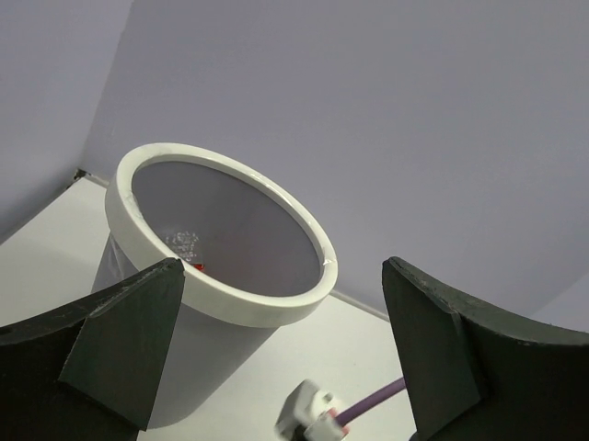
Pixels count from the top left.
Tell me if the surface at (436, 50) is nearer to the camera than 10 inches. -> no
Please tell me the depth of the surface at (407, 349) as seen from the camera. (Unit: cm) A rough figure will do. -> 12
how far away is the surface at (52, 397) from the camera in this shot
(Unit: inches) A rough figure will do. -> 3
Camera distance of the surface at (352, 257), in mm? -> 886
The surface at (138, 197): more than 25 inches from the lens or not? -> no
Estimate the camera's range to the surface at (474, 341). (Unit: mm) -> 75
